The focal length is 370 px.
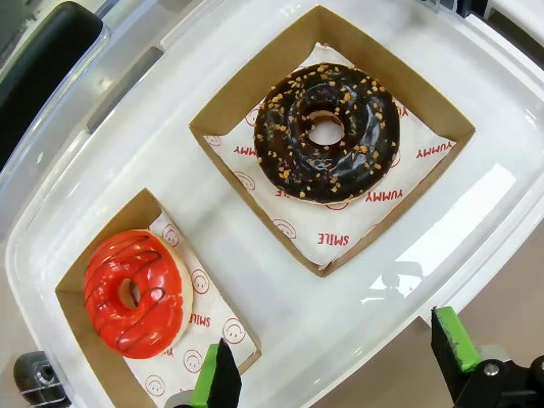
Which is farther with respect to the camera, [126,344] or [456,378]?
[126,344]

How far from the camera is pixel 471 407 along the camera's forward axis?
6.9cm

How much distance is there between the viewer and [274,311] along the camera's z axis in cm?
24.8

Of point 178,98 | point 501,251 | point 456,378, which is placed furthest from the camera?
point 178,98

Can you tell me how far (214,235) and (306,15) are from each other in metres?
0.181

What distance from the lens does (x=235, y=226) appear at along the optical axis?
26.7 cm

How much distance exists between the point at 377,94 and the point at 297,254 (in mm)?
122

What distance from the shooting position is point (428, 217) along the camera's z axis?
0.241m

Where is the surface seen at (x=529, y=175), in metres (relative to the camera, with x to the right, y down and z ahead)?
(0.191, -0.022, 0.229)

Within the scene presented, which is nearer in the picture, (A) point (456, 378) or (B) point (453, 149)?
(A) point (456, 378)

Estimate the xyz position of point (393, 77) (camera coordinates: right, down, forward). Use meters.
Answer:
(0.091, -0.096, 0.258)

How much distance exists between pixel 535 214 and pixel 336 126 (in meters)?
0.156

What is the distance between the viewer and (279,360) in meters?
0.238

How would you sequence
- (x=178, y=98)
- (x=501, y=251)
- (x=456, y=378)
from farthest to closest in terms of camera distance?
(x=178, y=98) > (x=501, y=251) > (x=456, y=378)

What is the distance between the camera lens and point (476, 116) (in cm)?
24.5

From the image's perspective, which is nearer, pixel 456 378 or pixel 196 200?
pixel 456 378

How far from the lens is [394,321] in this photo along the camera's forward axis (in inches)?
8.94

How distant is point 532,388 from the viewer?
0.073 meters

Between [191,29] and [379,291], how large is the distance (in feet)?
0.866

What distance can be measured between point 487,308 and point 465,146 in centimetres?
11.7

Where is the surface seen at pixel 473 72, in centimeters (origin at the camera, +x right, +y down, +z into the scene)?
(15.7, -10.5, 25.0)

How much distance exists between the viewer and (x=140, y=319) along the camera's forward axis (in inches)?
9.31

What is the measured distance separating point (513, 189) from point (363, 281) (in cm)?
13.1
